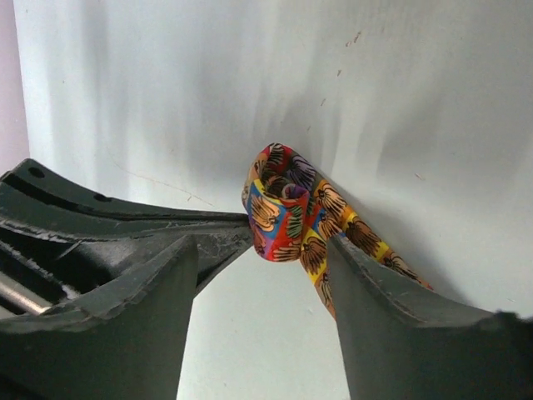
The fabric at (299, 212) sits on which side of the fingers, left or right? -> right
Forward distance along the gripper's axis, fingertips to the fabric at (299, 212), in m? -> 0.020
